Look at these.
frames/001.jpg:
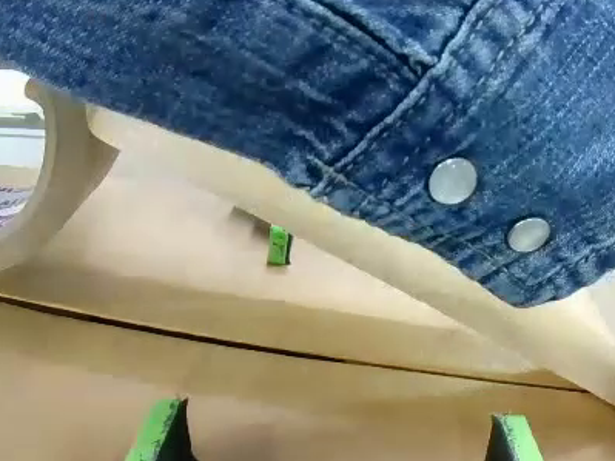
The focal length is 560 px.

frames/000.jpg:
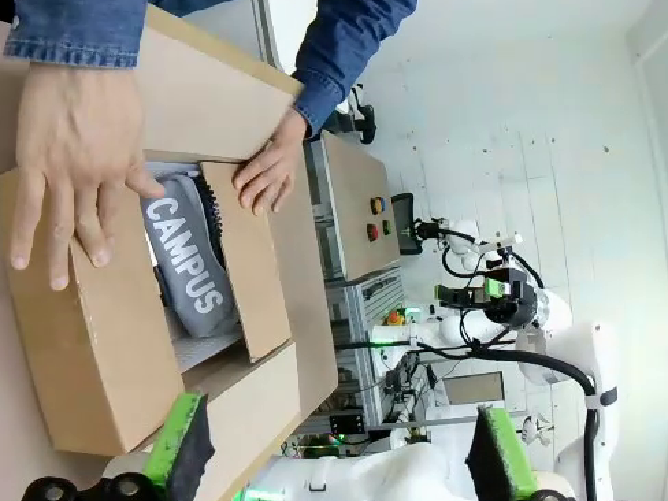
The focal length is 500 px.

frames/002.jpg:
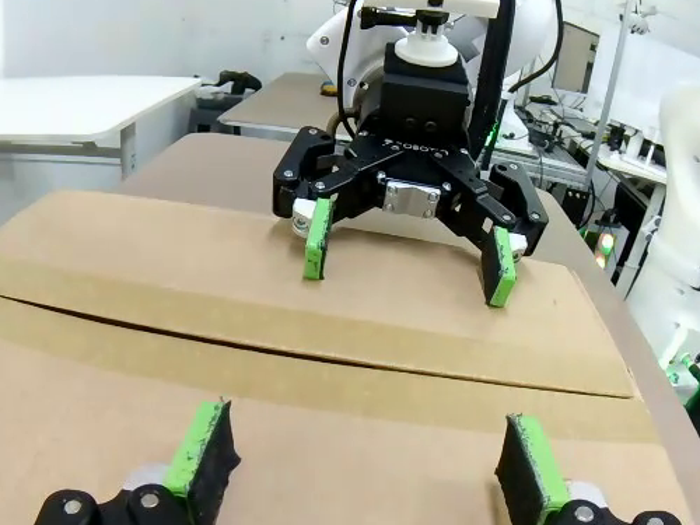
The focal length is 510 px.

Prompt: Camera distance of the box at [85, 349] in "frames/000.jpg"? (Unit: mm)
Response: 349 millimeters.

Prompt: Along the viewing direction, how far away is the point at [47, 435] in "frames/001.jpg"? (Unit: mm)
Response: 142 millimeters.

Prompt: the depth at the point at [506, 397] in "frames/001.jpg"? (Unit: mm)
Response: 189 millimeters.

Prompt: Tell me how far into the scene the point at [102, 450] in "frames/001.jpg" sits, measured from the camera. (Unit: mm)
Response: 142 millimeters.

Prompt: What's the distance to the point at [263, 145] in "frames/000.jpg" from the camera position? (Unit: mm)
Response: 660 millimeters.

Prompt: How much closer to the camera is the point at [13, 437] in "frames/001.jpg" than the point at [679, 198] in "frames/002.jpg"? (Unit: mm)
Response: 391 millimeters.

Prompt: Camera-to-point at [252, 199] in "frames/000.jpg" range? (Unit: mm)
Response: 626 millimeters.

